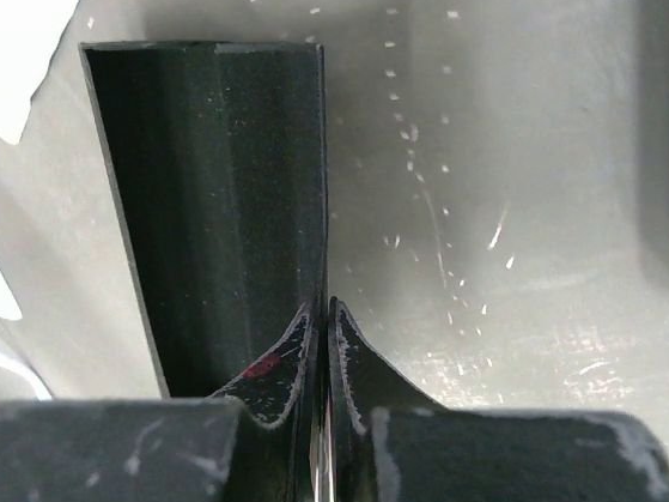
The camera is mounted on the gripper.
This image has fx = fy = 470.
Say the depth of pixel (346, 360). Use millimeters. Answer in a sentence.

From the viewpoint of this photo, pixel (346, 360) is 96 mm away.

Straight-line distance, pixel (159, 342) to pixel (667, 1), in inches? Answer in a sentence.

A straight line from pixel (159, 342) to pixel (667, 1) would be 8.3 in long.

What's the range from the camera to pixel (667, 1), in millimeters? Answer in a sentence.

The depth of pixel (667, 1) is 110 mm.

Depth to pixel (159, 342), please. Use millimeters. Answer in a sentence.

The z-distance from the camera to pixel (159, 342) is 209 mm.

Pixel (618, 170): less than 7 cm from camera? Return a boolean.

false

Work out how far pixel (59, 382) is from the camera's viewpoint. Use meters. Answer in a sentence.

The estimated depth of pixel (59, 382) from the camera is 0.336 m.

